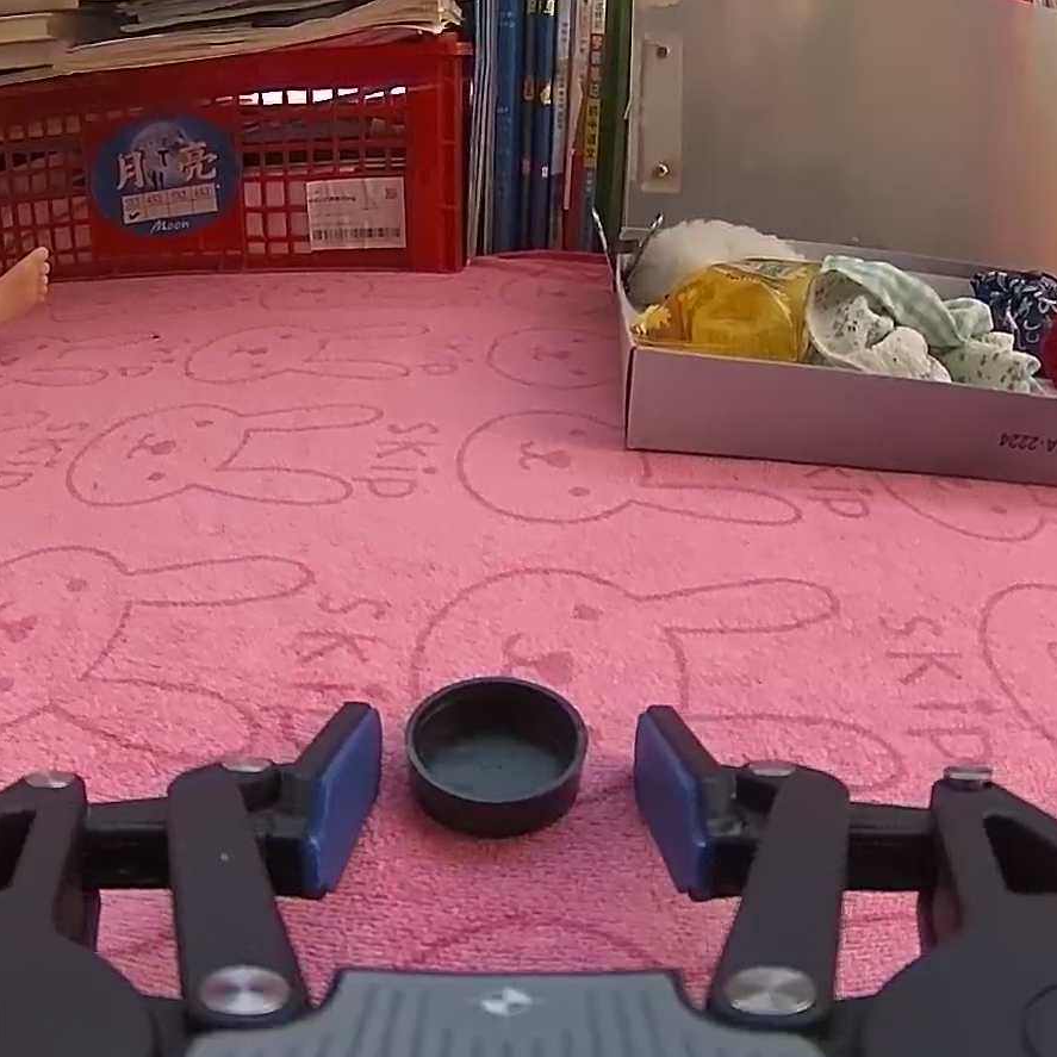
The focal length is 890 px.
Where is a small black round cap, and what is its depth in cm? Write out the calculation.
Pixel: (497, 772)
Endpoints: (406, 757), (585, 757)
Size in the image = 585 - 406 = 179 px
True size ≈ 3.3 cm
Distance = focal length · true size / size in the image = 890 · 3.3 / 179 = 16.4 cm
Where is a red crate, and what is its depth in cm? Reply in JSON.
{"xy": [203, 165], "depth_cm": 49.6}
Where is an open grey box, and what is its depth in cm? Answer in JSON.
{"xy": [965, 462], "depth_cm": 27.8}
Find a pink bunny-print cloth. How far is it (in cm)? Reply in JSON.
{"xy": [274, 534], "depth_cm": 24.4}
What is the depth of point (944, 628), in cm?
20.9
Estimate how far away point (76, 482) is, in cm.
27.0
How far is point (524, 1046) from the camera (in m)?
0.054
